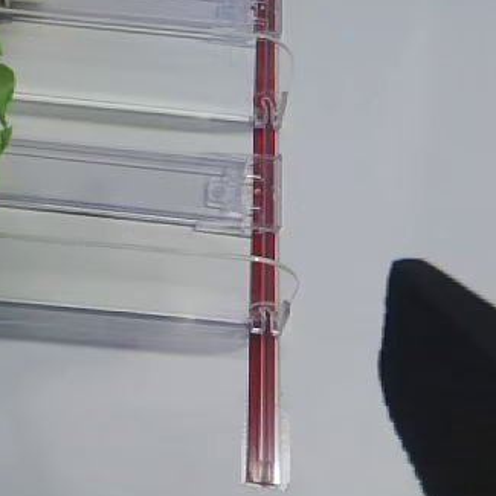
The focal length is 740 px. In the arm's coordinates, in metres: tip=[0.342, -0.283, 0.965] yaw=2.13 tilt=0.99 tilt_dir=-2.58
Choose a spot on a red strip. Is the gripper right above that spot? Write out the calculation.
Red strip: pixel (264, 182)
Spot straight below the gripper: (164, 493)
Gap right in the image ≈ 0.046 m
Gap up in the image ≈ 0.130 m
Image right, in the arm's axes = (cos(yaw), sin(yaw)) = (cos(2.13), sin(2.13)) = (-0.531, 0.848)
Image up, in the arm's axes = (-sin(yaw), cos(yaw)) = (-0.848, -0.531)
Move = gap right * image right + gap up * image up = 0.046 * (-0.531, 0.848) + 0.130 * (-0.848, -0.531) = (-0.135, -0.030) m
New position = tip + move = (0.342, -0.283) + (-0.135, -0.030) = (0.207, -0.313) m
Length of the move = sqrt((-0.135)^2 + (-0.030)^2) = 0.138 m
Lined up (within 0.02 m)? 0.138 >= 0.02, so no
